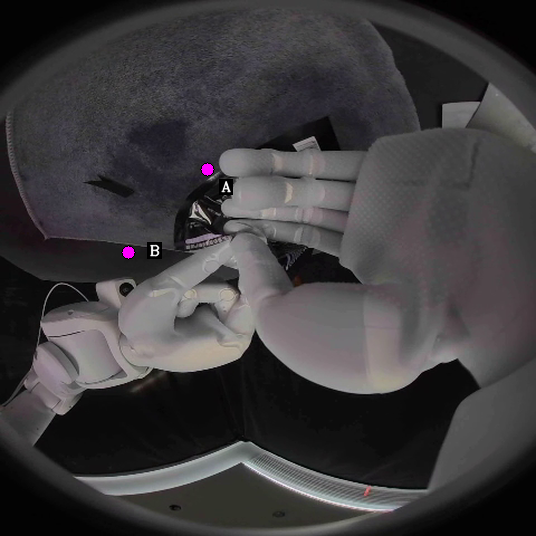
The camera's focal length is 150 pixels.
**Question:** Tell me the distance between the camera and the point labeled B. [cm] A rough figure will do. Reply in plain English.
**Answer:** Roughly 23 centimetres.

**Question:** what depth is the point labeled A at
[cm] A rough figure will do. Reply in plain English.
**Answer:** Around 11 centimetres.

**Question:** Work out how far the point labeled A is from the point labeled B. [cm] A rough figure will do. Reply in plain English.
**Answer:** Around 21 centimetres, point to point.

